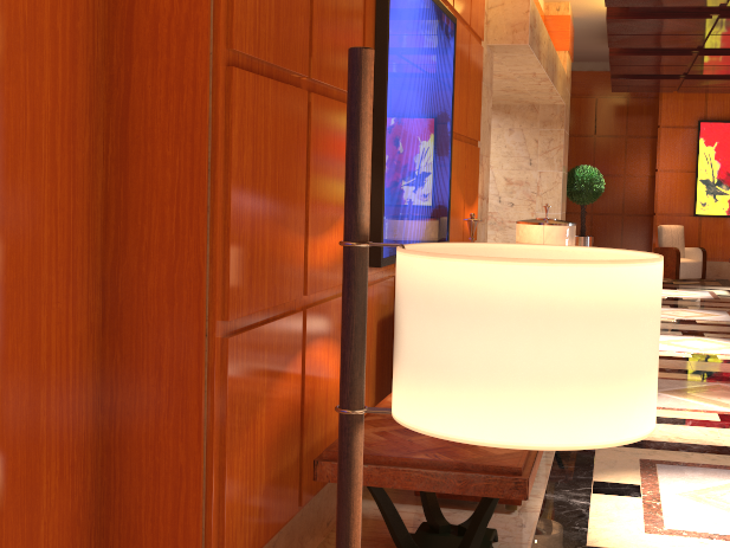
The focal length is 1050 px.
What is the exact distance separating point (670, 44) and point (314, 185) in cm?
950

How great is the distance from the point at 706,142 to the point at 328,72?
16.1 m

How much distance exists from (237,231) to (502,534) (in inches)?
84.4

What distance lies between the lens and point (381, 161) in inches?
189

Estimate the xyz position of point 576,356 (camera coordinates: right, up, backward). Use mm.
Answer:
(213, -83, -1048)

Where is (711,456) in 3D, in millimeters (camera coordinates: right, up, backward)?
(2011, -1056, -6036)

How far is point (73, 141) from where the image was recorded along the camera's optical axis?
116 inches

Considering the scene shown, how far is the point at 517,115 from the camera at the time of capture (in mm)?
14959

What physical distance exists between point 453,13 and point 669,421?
3.08 metres

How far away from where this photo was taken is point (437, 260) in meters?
1.09

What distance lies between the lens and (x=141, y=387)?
3130 mm

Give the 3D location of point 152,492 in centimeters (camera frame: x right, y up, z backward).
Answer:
(-63, -65, -315)

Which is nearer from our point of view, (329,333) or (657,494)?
(329,333)

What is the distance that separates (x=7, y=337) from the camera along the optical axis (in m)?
2.67

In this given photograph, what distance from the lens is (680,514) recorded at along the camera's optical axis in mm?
4925

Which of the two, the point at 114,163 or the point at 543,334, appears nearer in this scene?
the point at 543,334

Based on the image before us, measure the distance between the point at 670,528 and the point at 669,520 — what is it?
123 millimetres

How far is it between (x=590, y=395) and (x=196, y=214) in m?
2.14

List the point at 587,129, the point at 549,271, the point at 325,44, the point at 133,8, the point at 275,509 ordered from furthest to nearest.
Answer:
the point at 587,129
the point at 325,44
the point at 275,509
the point at 133,8
the point at 549,271

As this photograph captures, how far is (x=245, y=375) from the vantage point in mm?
3296

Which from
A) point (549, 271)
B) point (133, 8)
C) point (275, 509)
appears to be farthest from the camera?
point (275, 509)

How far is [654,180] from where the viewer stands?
69.6 ft

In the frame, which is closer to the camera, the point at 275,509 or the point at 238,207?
the point at 238,207
